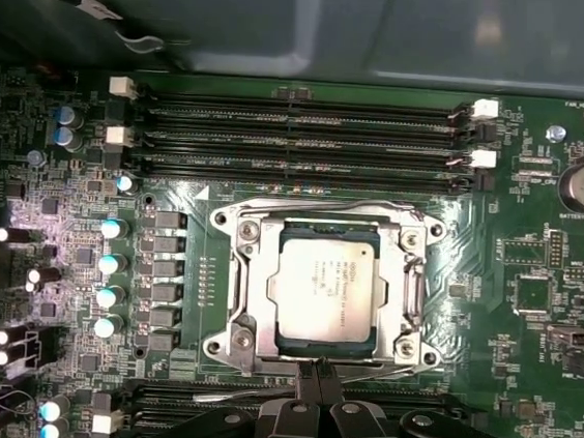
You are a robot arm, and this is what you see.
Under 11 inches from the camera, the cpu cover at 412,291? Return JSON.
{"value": true}
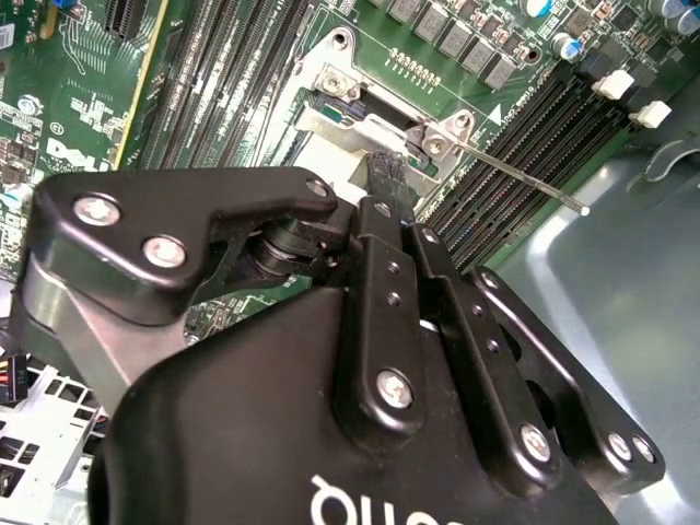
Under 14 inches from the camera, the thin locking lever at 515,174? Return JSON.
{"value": true}
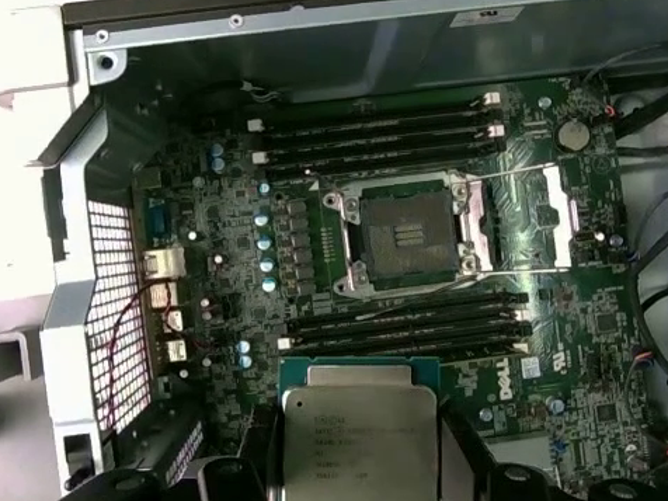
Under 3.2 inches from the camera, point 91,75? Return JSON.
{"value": false}
